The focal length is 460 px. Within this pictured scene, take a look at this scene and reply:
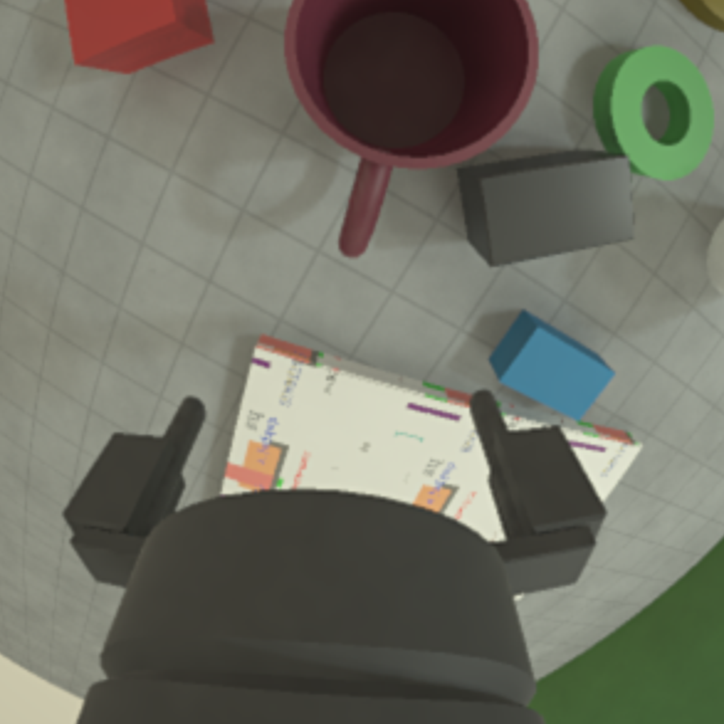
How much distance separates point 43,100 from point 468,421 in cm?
28.7

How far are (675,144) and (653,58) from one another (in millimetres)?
43

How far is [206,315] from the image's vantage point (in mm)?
228

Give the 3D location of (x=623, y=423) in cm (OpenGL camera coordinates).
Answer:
(16.7, -4.6, -26.3)

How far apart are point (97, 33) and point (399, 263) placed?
0.554 feet

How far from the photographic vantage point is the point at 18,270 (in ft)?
0.712

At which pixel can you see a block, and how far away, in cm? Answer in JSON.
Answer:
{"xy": [547, 203], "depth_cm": 15.8}

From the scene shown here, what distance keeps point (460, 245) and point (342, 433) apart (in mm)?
115

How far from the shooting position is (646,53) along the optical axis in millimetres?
146

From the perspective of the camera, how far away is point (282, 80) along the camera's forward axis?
17.4 cm

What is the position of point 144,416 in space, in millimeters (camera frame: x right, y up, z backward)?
(-132, -37, -261)

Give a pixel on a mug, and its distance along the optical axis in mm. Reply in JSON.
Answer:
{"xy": [408, 58], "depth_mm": 166}

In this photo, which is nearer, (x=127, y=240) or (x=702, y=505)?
(x=127, y=240)

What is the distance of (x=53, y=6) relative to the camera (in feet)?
0.481

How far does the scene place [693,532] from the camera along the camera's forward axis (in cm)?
32.9

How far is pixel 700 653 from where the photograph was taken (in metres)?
0.372

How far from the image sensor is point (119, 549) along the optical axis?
0.084m

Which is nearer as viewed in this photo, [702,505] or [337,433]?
[337,433]

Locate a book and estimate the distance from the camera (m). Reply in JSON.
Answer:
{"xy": [386, 436], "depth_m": 0.245}
